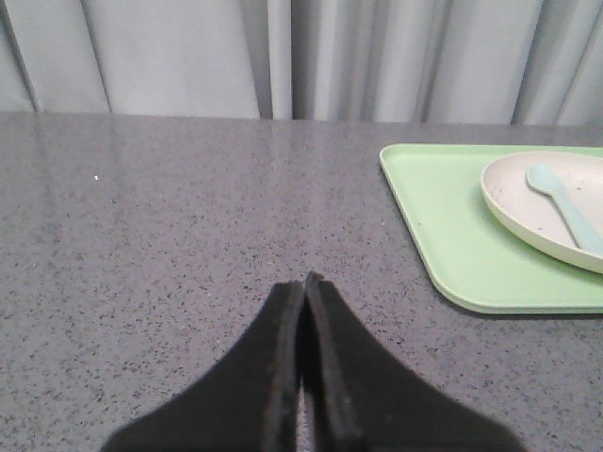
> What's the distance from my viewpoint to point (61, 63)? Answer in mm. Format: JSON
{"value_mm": 572}
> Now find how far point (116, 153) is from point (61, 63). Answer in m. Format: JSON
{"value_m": 0.155}
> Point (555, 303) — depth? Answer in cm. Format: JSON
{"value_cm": 31.3}
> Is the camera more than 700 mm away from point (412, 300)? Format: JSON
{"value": false}
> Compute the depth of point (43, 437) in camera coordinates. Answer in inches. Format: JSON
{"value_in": 9.1}
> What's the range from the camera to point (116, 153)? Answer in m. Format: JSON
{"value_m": 0.518}
